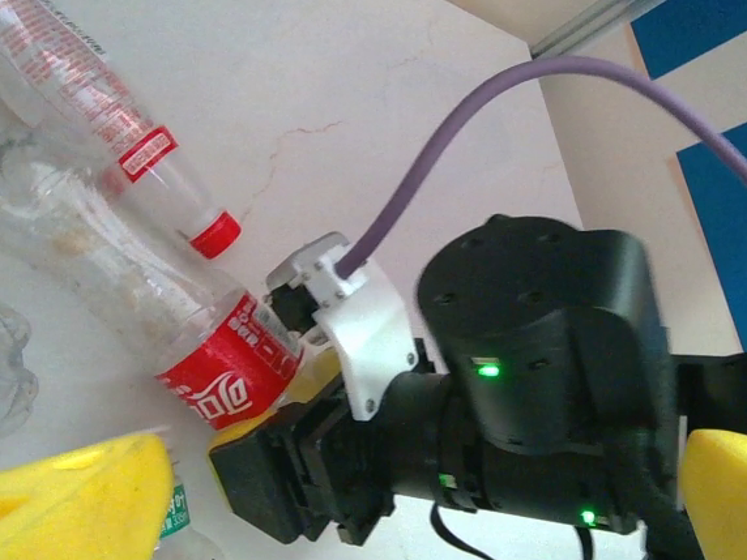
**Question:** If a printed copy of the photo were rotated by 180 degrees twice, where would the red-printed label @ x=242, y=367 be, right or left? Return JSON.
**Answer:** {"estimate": "left"}

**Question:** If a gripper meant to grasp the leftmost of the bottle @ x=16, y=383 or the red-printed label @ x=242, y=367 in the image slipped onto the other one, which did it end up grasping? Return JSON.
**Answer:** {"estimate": "the red-printed label"}

